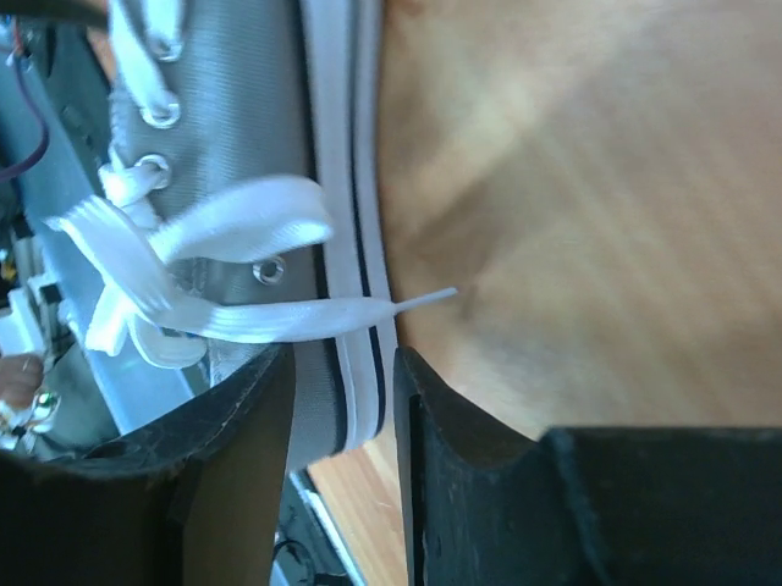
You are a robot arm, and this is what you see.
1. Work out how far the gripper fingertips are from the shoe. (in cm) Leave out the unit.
4.3
